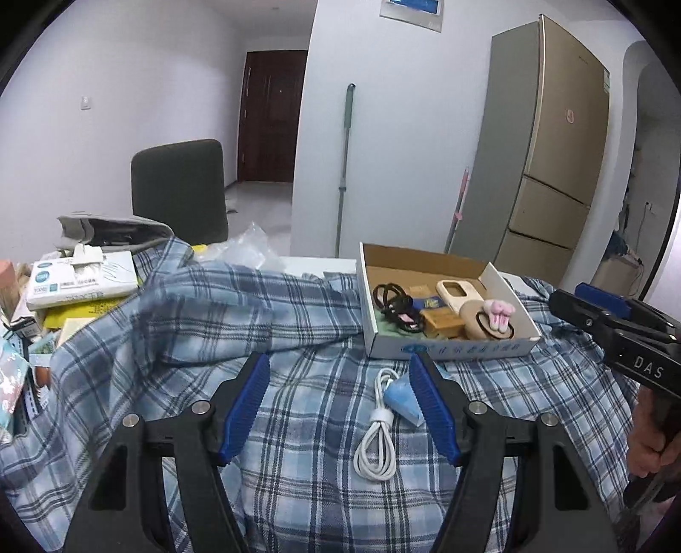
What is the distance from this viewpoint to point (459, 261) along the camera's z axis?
407mm

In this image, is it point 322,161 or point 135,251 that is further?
point 322,161

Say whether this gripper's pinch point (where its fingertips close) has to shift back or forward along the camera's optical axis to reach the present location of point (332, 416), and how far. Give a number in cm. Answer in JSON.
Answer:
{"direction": "forward", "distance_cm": 7.6}

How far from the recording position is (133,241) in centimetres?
31.2

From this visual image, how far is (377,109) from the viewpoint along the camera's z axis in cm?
105.6

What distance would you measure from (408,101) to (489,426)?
4.571ft

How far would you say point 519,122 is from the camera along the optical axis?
29.26 inches

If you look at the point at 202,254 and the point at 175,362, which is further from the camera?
the point at 202,254

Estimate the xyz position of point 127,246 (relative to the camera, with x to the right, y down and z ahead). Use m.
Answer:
(-0.322, -0.062, 0.296)

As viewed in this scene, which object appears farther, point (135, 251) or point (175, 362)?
point (135, 251)

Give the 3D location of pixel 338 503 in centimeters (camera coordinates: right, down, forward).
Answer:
(-0.1, 15.3, 13.9)

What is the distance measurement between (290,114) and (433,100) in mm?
2795

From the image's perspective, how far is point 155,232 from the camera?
1.119 feet

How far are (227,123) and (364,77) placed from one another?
2679 millimetres

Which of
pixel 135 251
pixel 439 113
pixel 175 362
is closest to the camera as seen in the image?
pixel 175 362

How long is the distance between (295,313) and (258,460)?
148 mm

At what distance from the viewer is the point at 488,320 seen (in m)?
0.30

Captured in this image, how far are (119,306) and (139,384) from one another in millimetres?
82

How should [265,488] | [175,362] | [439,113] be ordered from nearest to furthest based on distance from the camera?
[265,488] < [175,362] < [439,113]

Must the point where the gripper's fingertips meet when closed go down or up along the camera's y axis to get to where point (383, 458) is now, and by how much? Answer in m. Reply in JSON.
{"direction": "down", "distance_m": 0.101}

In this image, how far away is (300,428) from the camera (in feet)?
0.63

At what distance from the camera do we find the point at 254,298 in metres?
0.24

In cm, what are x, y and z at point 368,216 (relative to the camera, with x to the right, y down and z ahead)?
(15.1, -38.1, 137.5)

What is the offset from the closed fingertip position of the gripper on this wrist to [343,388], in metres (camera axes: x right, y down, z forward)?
(0.003, 0.059, 0.100)

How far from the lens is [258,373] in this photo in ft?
0.32

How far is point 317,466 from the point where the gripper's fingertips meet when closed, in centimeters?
10.8

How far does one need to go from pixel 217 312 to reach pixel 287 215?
8.484ft
